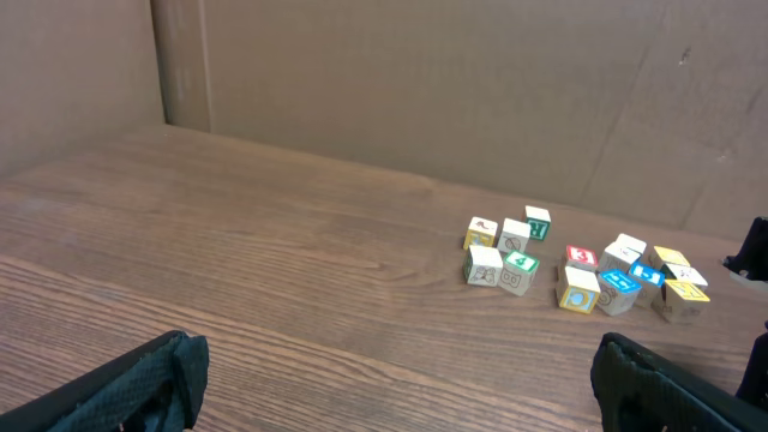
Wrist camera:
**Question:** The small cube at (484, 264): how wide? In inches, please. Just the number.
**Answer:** 1.4

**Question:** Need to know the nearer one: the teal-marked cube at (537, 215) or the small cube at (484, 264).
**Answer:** small cube

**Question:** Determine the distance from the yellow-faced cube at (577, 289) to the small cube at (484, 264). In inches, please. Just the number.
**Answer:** 3.6

